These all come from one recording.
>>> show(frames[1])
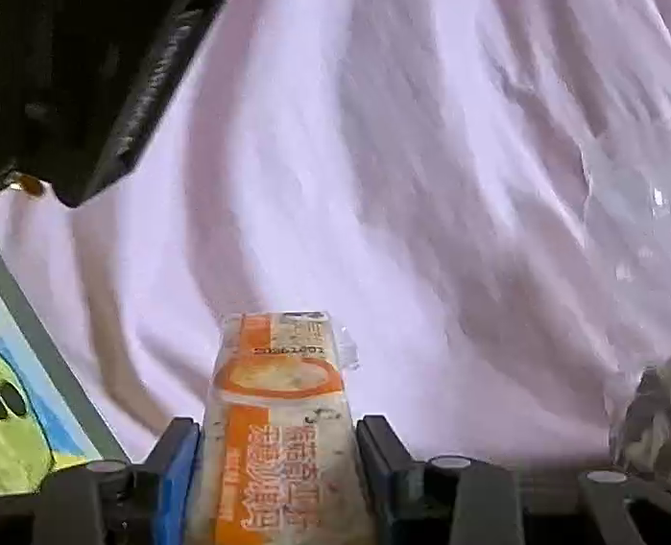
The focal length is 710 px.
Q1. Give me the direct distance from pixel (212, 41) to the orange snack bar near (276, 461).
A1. approx. 44.2 cm

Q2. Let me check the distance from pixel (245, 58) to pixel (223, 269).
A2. approx. 15.9 cm

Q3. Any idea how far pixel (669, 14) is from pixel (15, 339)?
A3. approx. 69.0 cm

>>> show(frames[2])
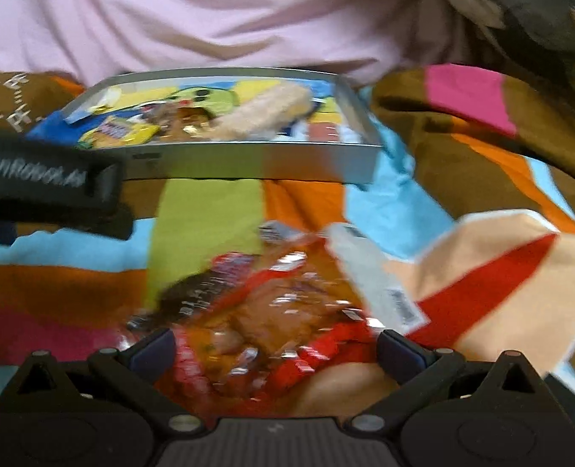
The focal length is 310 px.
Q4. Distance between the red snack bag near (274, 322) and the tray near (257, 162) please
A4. approx. 13.0 cm

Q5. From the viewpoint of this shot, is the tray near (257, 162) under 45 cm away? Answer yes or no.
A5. yes

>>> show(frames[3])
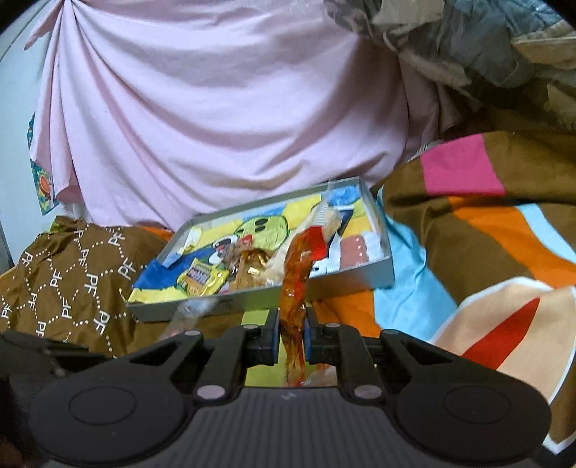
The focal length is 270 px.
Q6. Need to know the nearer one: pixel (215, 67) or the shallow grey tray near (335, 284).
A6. the shallow grey tray near (335, 284)

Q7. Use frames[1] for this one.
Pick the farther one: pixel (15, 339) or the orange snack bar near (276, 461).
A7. pixel (15, 339)

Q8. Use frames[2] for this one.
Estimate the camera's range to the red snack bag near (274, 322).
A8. approx. 14.9 cm

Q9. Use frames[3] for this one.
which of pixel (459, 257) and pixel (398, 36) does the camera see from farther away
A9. pixel (398, 36)

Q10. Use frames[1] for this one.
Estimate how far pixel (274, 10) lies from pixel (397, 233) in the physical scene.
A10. approx. 19.2 cm

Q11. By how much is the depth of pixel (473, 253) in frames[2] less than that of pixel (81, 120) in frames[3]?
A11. 27.6 cm

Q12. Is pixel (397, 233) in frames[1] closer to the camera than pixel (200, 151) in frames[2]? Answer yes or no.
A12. no

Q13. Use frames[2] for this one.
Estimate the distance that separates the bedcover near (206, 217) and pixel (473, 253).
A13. approx. 18.3 cm

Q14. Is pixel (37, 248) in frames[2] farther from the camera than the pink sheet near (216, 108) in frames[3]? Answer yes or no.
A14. no

